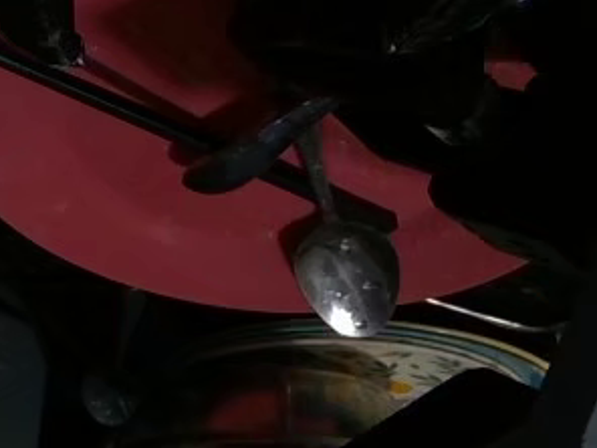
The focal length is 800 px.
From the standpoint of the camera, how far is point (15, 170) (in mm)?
284

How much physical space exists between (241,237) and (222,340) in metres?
0.077

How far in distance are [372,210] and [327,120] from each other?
0.056m

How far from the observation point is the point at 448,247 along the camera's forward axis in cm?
33.7

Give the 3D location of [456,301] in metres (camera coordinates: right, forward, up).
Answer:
(0.071, 0.389, -0.035)

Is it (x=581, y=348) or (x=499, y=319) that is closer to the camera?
(x=581, y=348)

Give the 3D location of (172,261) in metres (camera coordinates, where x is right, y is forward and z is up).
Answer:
(-0.055, 0.345, -0.016)

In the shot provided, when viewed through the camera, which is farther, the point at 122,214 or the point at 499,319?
the point at 499,319

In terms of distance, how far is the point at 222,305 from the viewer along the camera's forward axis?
362 millimetres

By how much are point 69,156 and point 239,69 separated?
0.080 m

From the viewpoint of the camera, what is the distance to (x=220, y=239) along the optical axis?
13.44 inches

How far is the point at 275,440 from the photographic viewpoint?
1.179 ft

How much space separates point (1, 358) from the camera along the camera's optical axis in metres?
0.415

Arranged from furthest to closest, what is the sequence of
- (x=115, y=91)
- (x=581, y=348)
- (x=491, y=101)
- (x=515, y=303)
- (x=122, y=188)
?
(x=515, y=303)
(x=122, y=188)
(x=115, y=91)
(x=491, y=101)
(x=581, y=348)

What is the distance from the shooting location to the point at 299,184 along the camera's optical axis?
30.1 cm

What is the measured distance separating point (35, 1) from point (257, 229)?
0.823 ft

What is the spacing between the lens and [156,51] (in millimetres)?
241

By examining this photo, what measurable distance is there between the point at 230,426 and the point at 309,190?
4.82 inches

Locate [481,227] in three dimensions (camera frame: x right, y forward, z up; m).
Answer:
(0.043, 0.205, 0.000)

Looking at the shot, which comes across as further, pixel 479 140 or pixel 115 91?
pixel 115 91

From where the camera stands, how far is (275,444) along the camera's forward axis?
1.175 ft

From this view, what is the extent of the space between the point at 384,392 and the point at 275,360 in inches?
2.33

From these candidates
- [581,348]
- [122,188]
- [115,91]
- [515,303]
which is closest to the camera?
[581,348]
